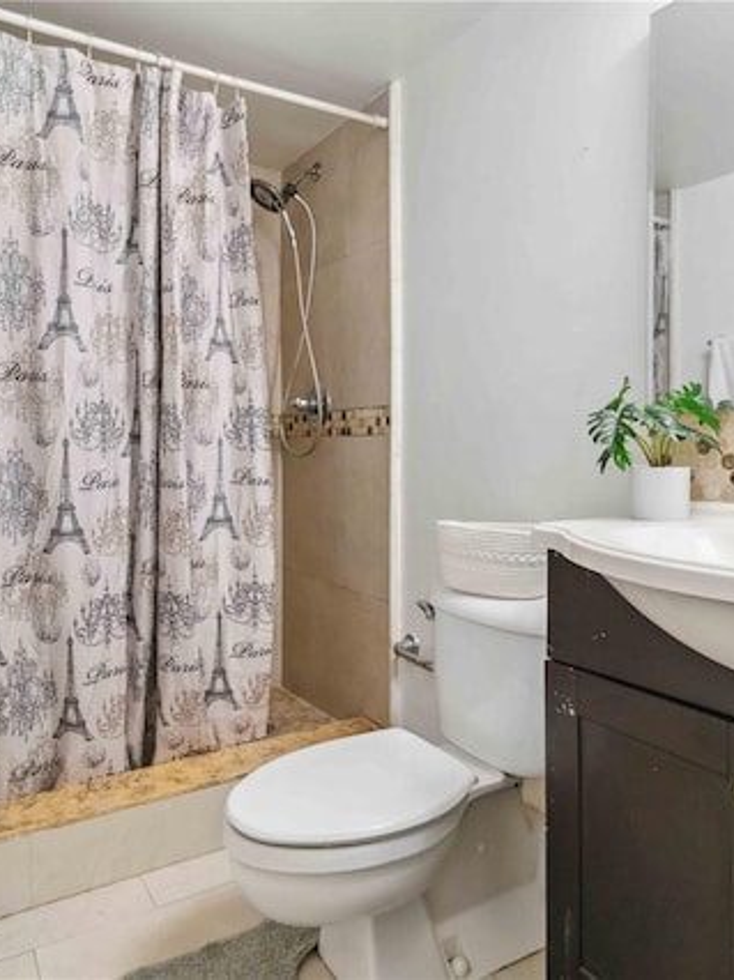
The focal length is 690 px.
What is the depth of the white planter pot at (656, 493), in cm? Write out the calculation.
Edge pixels: (630, 493), (690, 493)
Actual size ~ 10.5 cm
Apparent size = 690 - 630 = 60 px
Depth = focal length * actual size / apparent size = 690 * 10.5 / 60 = 120.8 cm
